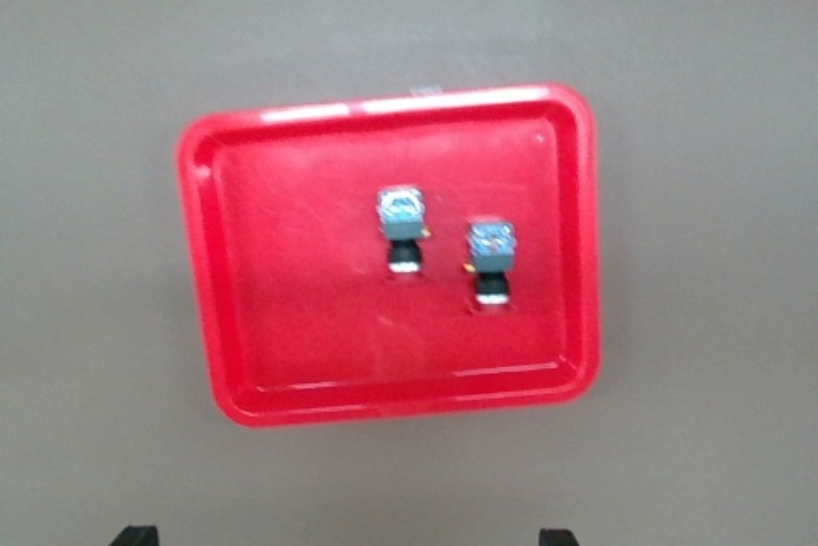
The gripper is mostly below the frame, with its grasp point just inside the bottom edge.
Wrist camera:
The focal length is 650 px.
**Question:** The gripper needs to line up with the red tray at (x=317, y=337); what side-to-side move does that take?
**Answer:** left by 56 millimeters

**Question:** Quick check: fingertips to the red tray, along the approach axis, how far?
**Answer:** 407 millimeters

